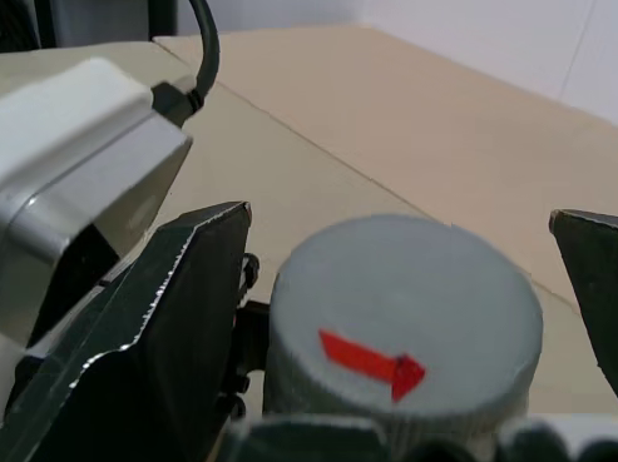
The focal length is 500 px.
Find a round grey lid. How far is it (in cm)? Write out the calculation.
Pixel: (400, 286)
Opposite edges: (271, 312), (540, 333)
Apparent size = √((540 − 271)² + (333 − 312)²) = 270 px
Physical size ≈ 4.5 cm
Depth = focal length × physical size ÷ apparent size = 500 × 4.5 ÷ 270 = 8.3 cm
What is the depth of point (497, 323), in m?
0.083
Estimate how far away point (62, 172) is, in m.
0.084
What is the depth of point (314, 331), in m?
0.079
